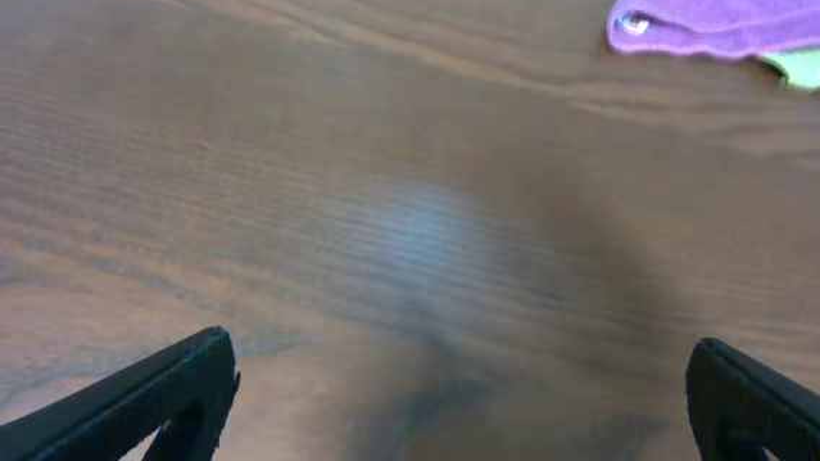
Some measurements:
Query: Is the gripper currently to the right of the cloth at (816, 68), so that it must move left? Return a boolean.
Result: false
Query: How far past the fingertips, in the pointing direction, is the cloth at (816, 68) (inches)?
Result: 11.3
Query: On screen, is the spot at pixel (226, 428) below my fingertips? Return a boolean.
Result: true
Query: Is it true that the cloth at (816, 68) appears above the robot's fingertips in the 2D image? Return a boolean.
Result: true
